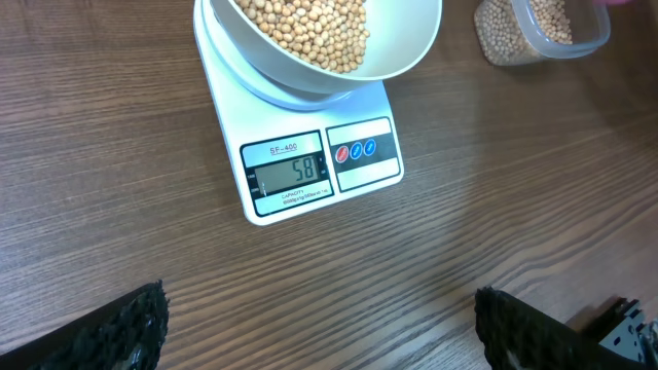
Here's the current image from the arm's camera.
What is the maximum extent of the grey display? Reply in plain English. The estimate for the length of the grey display is 4.9 cm.
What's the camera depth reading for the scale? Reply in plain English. The scale is at a depth of 27.0 cm.
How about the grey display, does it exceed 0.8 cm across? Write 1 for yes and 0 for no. 1
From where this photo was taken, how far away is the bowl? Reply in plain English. The camera sees the bowl at a depth of 26.2 cm.
